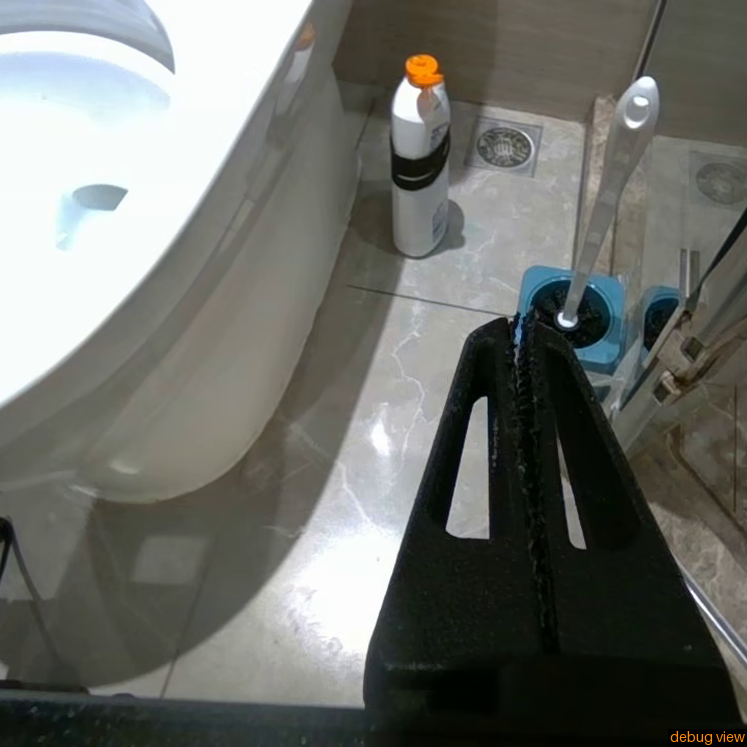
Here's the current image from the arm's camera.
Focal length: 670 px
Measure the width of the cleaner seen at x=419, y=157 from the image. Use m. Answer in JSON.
{"value_m": 0.062}
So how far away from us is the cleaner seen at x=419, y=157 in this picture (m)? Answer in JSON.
{"value_m": 0.699}
